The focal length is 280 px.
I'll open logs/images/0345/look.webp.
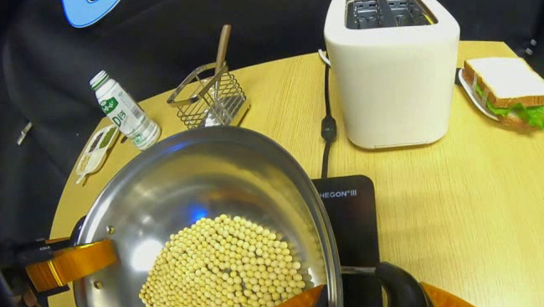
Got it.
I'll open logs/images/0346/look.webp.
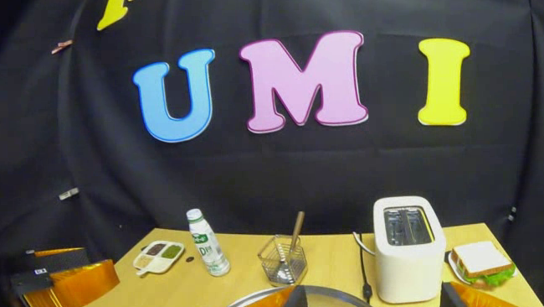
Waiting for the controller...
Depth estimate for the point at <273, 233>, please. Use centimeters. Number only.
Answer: 97.2
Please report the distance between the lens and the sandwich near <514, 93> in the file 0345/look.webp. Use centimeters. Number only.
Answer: 20.4
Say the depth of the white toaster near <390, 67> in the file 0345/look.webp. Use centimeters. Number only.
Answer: 19.8
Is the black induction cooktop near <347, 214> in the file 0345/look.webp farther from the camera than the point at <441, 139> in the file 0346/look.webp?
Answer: no
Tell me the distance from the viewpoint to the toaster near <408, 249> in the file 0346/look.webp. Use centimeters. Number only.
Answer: 37.4
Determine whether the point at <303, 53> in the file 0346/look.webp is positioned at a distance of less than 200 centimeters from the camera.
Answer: yes
